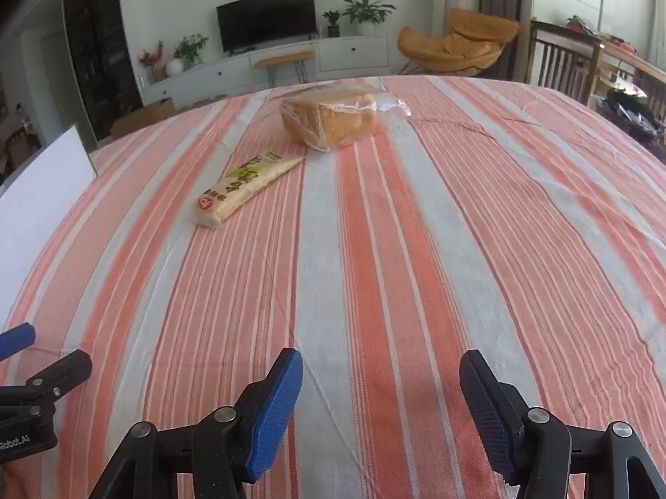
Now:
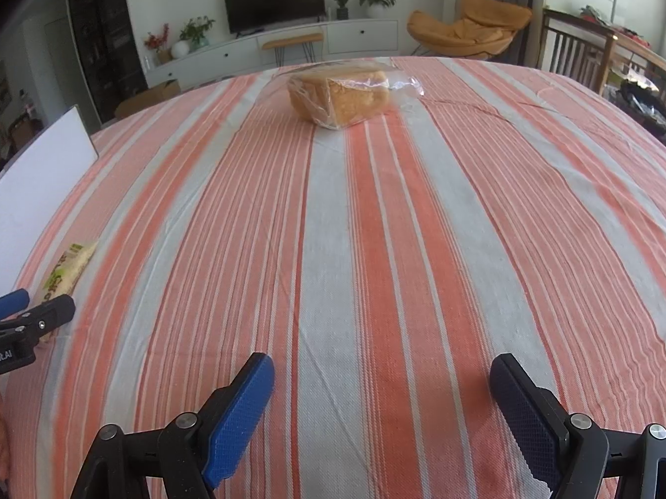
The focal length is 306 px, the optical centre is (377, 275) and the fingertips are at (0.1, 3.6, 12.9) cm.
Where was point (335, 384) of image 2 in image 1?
[329, 390]
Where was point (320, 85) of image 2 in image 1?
[310, 110]
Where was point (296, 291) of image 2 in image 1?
[291, 306]
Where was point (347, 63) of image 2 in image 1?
[337, 86]
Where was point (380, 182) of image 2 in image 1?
[368, 202]
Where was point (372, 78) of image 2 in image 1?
[360, 101]
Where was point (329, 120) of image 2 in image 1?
[320, 143]
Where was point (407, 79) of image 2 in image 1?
[394, 100]
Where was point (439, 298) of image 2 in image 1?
[423, 309]
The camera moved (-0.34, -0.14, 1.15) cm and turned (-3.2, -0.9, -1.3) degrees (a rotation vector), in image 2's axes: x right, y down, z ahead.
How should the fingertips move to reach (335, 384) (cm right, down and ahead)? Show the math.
In image 1: (329, 390)
Lens distortion: too large to triangulate
Depth by eye ~ 11.4 cm
Right of the camera ~ -1.7 cm
Down from the camera ~ 4.3 cm
Offset = (right, down, depth) - fingertips = (-1.7, 4.3, 11.4) - (0.1, 3.6, 12.9) = (-1.8, 0.7, -1.5) cm
Between the fingers? yes
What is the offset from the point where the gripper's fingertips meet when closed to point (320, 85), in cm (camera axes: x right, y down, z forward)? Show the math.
In image 1: (310, 110)
Lens distortion: too large to triangulate
Depth by eye ~ 20.2 cm
Right of the camera ~ -4.5 cm
Down from the camera ~ -14.7 cm
Offset = (right, down, depth) - fingertips = (-4.5, -14.7, 20.2) - (0.1, 3.6, 12.9) = (-4.6, -18.3, 7.3) cm
Between the fingers? no
